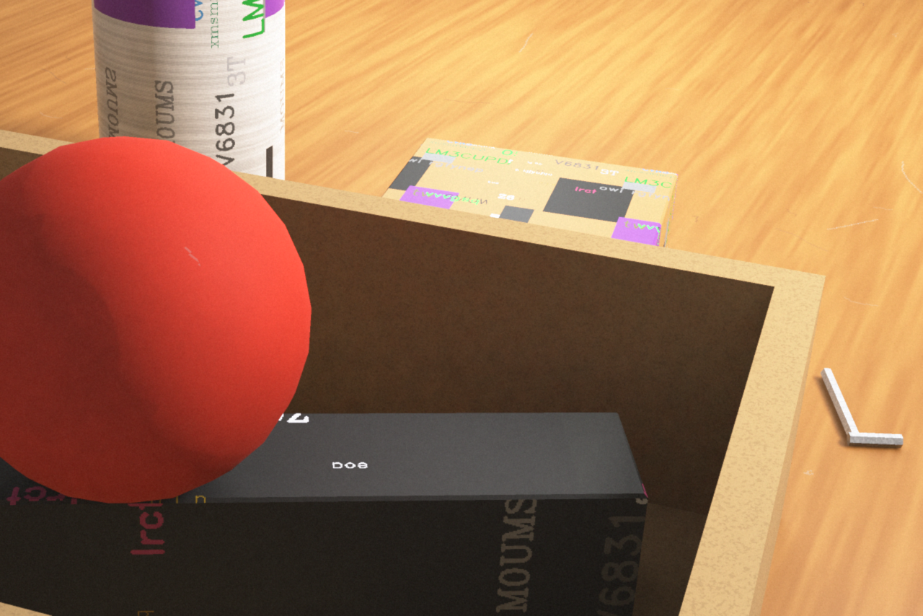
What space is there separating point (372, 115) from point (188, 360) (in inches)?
16.03

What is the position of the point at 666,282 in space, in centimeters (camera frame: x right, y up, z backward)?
(5.3, 0.7, -39.4)

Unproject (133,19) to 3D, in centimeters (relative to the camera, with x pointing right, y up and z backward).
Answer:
(-11.4, 10.1, -53.5)

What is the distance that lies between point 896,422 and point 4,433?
0.285 metres

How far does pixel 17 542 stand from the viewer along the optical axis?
336 millimetres

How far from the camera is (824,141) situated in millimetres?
690

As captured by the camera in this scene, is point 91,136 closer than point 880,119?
Yes

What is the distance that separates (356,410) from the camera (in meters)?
0.440

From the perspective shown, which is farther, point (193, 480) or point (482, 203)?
point (482, 203)

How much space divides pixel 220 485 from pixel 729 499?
114 mm

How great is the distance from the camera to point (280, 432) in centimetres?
36.2

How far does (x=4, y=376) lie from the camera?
296 millimetres

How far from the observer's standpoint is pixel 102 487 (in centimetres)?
30.7

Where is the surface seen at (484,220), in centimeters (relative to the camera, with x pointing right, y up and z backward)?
(0.6, 2.4, -41.1)

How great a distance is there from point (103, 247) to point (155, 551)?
3.24 inches

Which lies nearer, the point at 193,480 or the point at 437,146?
the point at 193,480

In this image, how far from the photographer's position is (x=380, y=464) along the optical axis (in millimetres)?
352

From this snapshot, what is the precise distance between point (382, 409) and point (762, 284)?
11.6cm

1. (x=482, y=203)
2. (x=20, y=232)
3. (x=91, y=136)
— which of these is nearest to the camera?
(x=20, y=232)

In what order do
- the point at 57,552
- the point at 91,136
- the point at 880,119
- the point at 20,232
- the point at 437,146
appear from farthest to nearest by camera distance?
the point at 880,119
the point at 91,136
the point at 437,146
the point at 57,552
the point at 20,232

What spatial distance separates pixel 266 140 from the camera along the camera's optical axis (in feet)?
1.872

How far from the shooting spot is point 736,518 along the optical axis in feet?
0.966

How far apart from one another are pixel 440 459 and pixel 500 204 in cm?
14.9
